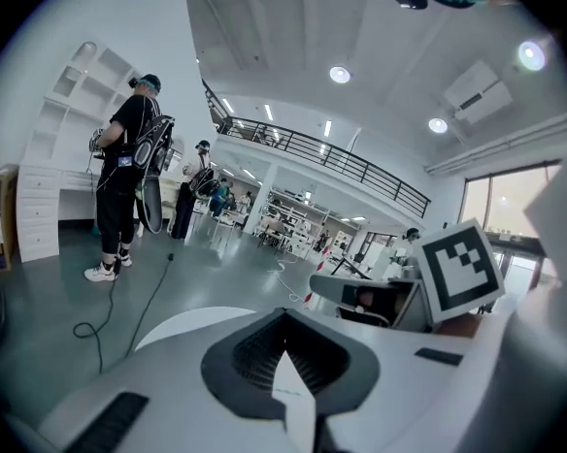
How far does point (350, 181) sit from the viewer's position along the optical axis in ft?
13.318

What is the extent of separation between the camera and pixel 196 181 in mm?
1916

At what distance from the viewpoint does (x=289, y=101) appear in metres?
4.541

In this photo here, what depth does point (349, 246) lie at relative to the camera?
703.8cm

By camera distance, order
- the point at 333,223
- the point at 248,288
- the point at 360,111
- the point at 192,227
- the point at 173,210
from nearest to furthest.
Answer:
the point at 248,288
the point at 173,210
the point at 192,227
the point at 360,111
the point at 333,223

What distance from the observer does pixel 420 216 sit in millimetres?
3908

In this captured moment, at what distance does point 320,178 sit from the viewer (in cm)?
429.1

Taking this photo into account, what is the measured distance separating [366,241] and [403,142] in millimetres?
4654

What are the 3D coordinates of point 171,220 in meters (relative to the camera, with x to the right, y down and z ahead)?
(-1.881, -0.119, 2.120)

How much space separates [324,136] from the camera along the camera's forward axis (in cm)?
643.1

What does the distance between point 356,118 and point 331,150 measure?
1540 millimetres

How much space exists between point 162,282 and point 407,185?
6387 mm

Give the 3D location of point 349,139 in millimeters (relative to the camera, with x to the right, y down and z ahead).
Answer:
(2942, -3995, 5822)

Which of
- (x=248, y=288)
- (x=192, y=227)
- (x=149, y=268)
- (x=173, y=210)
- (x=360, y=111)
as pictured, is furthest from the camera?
(x=360, y=111)

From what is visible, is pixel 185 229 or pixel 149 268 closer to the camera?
pixel 149 268

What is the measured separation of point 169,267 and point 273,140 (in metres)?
5.228

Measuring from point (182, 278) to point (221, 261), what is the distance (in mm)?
844

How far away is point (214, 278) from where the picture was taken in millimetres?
1660

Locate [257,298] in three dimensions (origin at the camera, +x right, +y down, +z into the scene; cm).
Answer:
(-31.9, 88.5, 166.9)

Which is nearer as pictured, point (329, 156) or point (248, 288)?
point (248, 288)

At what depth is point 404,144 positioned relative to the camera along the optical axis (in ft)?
12.795

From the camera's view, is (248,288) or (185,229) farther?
(185,229)

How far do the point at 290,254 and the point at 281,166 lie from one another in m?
2.809
